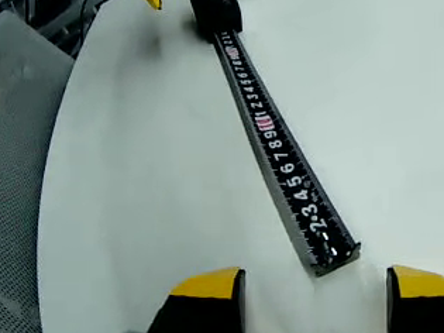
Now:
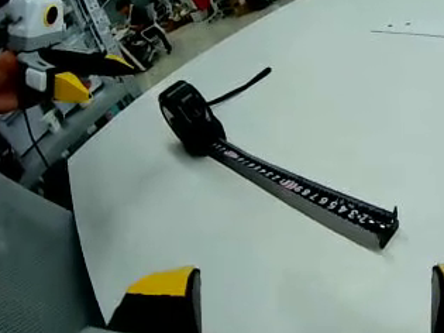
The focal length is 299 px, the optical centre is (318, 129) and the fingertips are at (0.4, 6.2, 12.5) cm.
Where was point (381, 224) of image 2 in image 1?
[332, 248]
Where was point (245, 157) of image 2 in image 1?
[244, 62]
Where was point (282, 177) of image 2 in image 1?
[264, 107]
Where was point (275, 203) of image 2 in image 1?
[241, 136]
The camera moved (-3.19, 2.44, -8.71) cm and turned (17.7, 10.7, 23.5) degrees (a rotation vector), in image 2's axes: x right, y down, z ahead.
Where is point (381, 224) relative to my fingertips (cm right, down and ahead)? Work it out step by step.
Same point in image 1: (332, 248)
Lens distortion: small
Corrected for the turn = (332, 248) rotated by (-17.7, -10.7, -23.5) degrees = (351, 363)
Shift in y = 363 - 224 = 139 px
Pixels from centre = 363 - 129 = 234 px
Depth = (focal length · move down - pixels from centre · move ahead) / shift = (299 · 2.44 - 234 · (-8.71)) / 139 = (729.56 - (-2038.14)) / 139 = 2767.7 / 139 = 19.9 cm
Right of the camera ≈ 4.4 cm
Down from the camera ≈ 6.7 cm
Offset = (right, down, depth) - fingertips = (4.4, 6.7, 19.9) - (0.4, 6.2, 12.5) = (4.0, 0.5, 7.4) cm
Would the fingertips close on that exact spot? no
